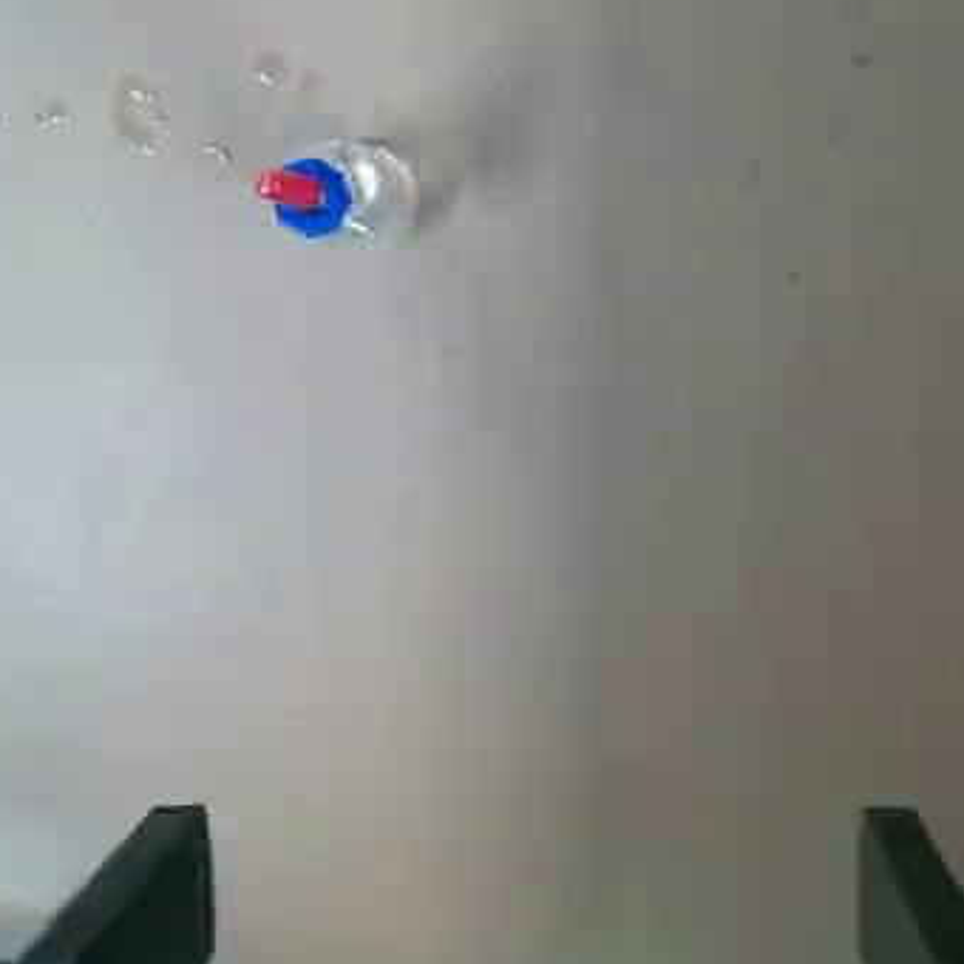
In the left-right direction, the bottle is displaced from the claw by 11.2 centimetres left.
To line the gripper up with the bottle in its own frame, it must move 12.9 centimetres up.
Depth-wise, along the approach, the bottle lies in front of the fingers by 38.1 centimetres.
